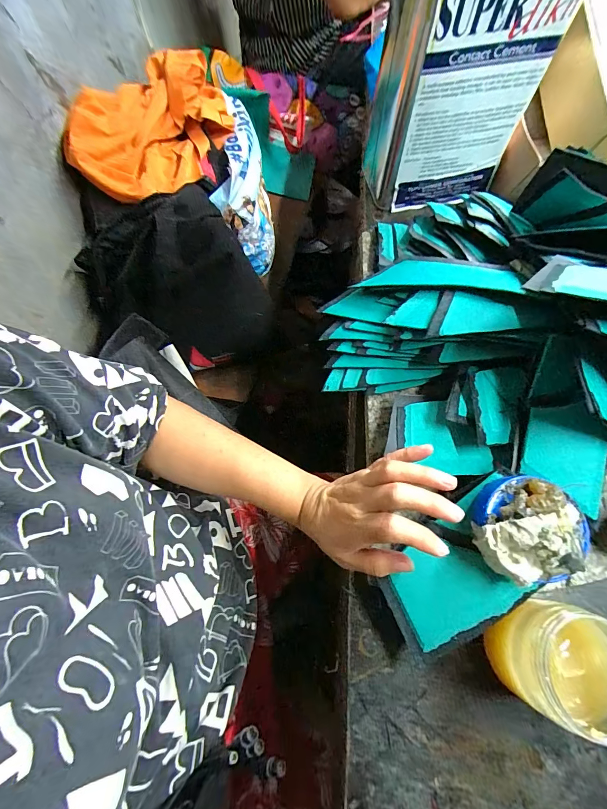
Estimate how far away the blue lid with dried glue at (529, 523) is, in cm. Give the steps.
Edge pixels: (471, 530), (589, 530)
Real span ≈ 8.6 cm
Apparent span = 589 − 471 = 118 px
Focal length ≈ 340 px
Depth = focal length × real span ÷ apparent span = 340 × 8.6 ÷ 118 = 24.8 cm
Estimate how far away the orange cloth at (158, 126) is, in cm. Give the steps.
Edge pixels: (70, 166), (223, 94)
Real span ≈ 27.2 cm
Apparent span = √((223 − 70)² + (166 − 94)²) = 169 px
Depth = focal length × real span ÷ apparent span = 340 × 27.2 ÷ 169 = 54.7 cm
